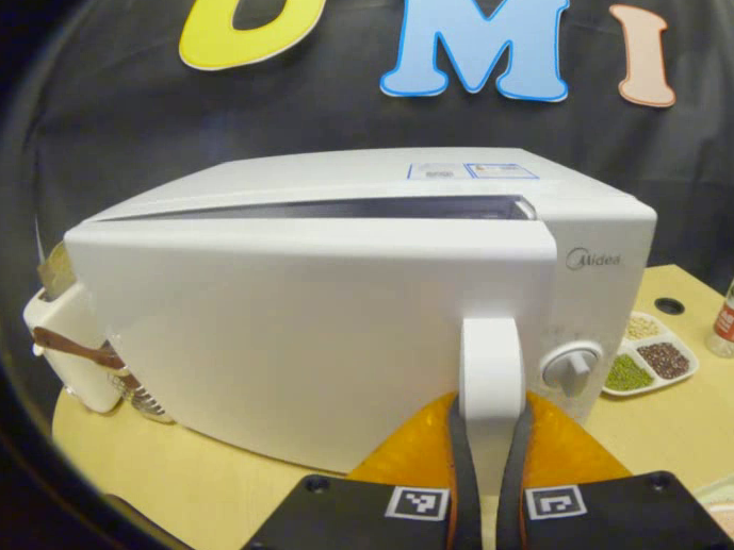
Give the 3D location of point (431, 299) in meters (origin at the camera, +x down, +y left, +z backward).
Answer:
(0.010, -0.023, -0.118)

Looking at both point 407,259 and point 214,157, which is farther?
point 214,157

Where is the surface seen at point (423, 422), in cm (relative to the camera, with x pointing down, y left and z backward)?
(5.7, -1.5, -10.5)

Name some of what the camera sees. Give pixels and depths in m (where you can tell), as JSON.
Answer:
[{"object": "microwave", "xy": [469, 177]}, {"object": "control knob", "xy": [571, 369], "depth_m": 0.177}]

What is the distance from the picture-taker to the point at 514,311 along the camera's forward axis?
0.370 ft

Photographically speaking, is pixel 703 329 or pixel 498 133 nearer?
pixel 703 329

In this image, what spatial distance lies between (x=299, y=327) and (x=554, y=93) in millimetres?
614

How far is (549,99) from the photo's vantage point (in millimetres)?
466

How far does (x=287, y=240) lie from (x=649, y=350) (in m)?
0.457

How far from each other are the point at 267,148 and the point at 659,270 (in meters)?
0.795

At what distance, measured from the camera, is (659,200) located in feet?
1.613

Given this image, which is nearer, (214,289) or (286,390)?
(214,289)

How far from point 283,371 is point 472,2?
0.652m

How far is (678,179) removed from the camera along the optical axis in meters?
0.460

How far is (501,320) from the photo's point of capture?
0.115m

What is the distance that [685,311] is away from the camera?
14.33 inches

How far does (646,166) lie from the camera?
0.476 m

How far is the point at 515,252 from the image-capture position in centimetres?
10.4
